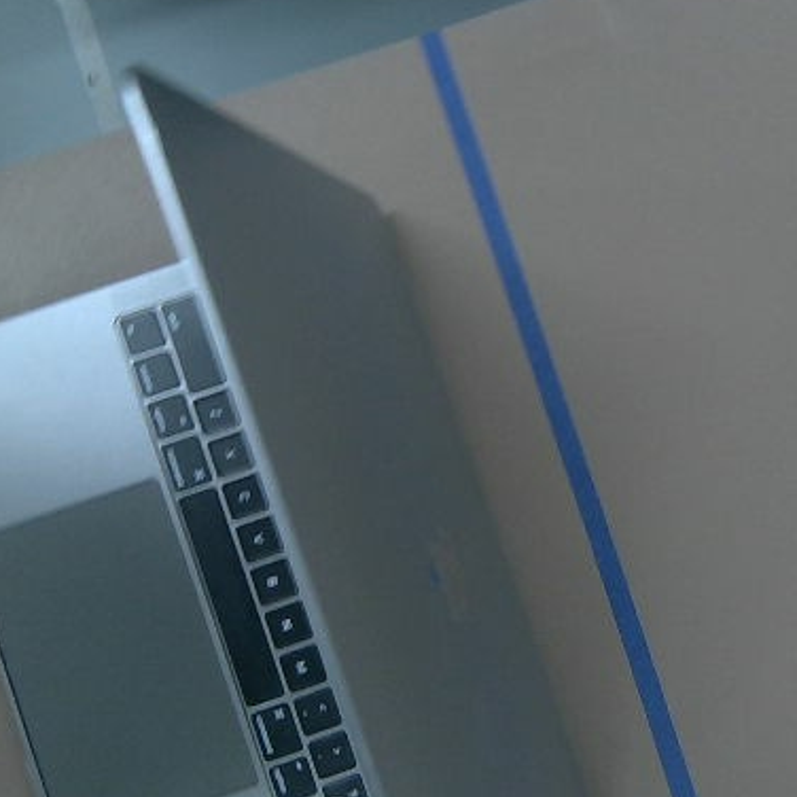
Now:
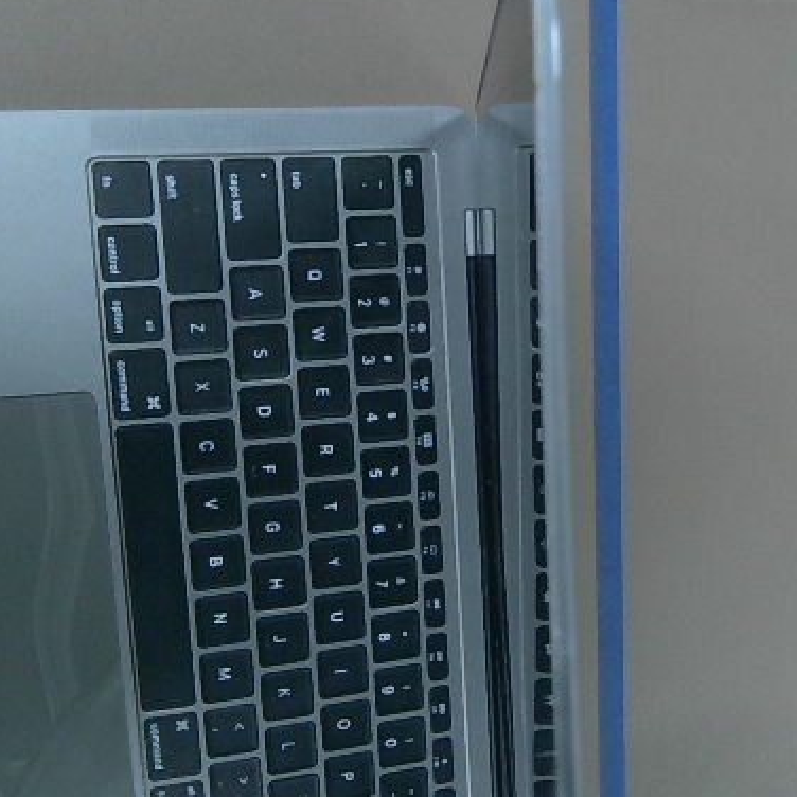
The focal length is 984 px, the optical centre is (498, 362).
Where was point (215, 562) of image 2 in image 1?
[272, 582]
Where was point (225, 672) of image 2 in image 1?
[301, 666]
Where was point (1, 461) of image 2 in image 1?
[108, 543]
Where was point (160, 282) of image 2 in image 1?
[182, 389]
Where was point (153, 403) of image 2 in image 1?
[199, 475]
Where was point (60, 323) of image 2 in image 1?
[124, 436]
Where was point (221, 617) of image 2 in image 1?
[287, 623]
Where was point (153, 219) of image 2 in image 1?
[167, 346]
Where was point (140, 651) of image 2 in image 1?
[235, 663]
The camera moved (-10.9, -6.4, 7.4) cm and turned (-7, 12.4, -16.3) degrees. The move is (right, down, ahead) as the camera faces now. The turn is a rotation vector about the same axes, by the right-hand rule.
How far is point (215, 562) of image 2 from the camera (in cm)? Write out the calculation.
In image 1: (272, 582)
Lens distortion: small
Corrected for the turn = (272, 582) rotated by (7, -12.4, 16.3) degrees = (0, 365)
Disparity in x = 0 − 215 = -215 px
Pixels from centre = 0 − 498 = -498 px
Depth = (focal length × move right − pixels from centre × move ahead) ÷ disparity = (984 × (-10.9) − (-498) × 7.4) ÷ (-215) = (-10725.6 − (-3685.2)) ÷ (-215) = -7040.4 ÷ (-215) = 32.7 cm
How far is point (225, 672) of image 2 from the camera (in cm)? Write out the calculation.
In image 1: (301, 666)
Lens distortion: small
Corrected for the turn = (301, 666) rotated by (7, -12.4, 16.3) degrees = (10, 457)
Disparity in x = 10 − 225 = -215 px
Pixels from centre = 10 − 498 = -488 px
Depth = (focal length × move right − pixels from centre × move ahead) ÷ disparity = (984 × (-10.9) − (-488) × 7.4) ÷ (-215) = (-10725.6 − (-3611.2)) ÷ (-215) = -7114.4 ÷ (-215) = 33.1 cm
